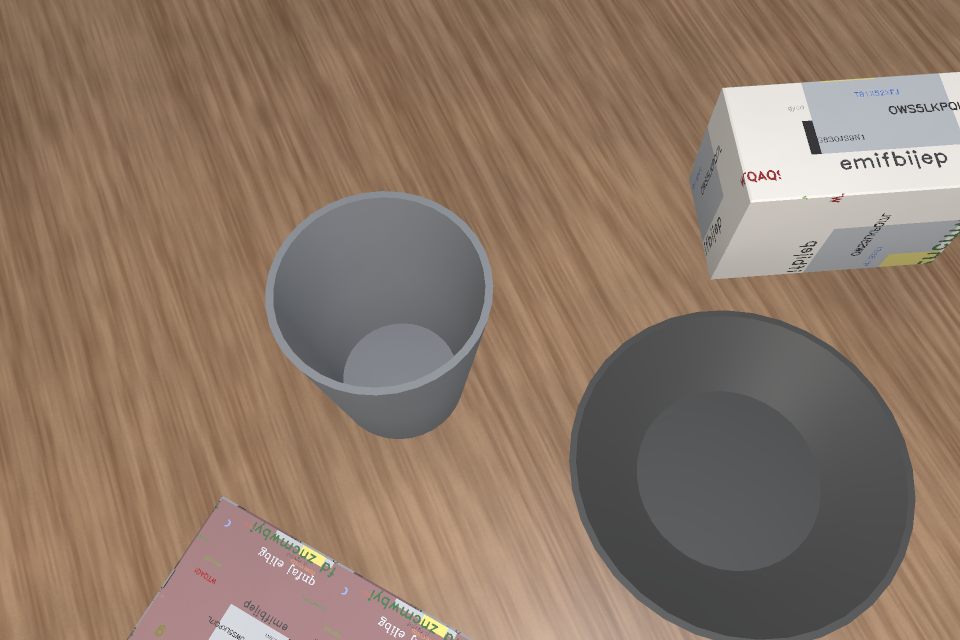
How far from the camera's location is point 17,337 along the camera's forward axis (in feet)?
1.415

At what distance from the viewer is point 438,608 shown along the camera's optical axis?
378 millimetres

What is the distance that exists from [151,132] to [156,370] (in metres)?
0.143

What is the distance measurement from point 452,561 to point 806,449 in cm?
17.0

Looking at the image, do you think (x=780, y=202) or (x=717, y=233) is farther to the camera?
(x=717, y=233)

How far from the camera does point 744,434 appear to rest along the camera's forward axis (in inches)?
15.96

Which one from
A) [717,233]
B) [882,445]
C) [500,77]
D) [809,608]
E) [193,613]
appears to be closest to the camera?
[193,613]

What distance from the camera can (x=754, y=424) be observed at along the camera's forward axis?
0.407m

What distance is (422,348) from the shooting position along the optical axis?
0.424 m

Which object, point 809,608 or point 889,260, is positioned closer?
point 809,608

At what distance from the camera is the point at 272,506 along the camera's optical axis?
1.299 feet

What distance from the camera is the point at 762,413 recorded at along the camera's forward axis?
410mm

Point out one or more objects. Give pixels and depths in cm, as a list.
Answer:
- box (829,175): 38.1 cm

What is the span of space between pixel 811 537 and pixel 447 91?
300mm

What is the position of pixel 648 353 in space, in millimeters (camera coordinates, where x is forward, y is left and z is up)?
(406, -78, -16)

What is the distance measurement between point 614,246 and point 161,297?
232mm

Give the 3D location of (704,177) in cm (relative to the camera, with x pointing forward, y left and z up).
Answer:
(44.0, -11.3, 7.2)

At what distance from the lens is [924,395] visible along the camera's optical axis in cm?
41.7
